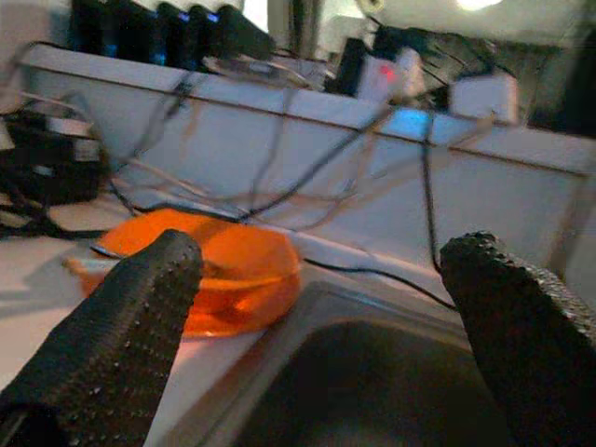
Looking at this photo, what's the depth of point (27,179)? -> Approximately 54.2 centimeters.
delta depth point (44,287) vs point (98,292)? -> Point (44,287) sits 28.8 centimeters further back.
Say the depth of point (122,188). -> Point (122,188) sits about 62.9 centimeters away.
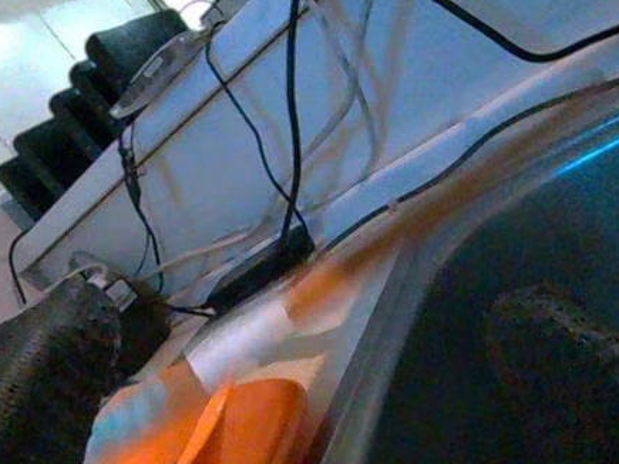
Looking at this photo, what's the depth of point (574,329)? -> Approximately 8.1 centimeters.
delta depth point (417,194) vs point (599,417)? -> Point (417,194) sits 46.5 centimeters further back.
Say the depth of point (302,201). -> Point (302,201) sits about 60.3 centimeters away.
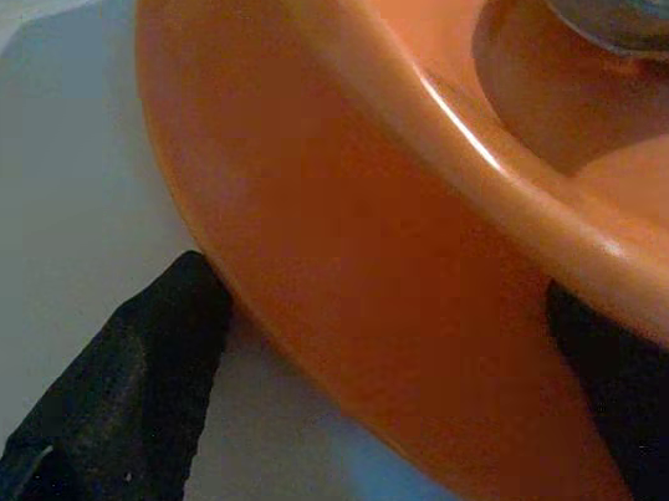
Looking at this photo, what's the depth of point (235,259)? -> Approximately 9.1 centimeters.
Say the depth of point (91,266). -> Point (91,266) sits about 10.4 centimeters away.
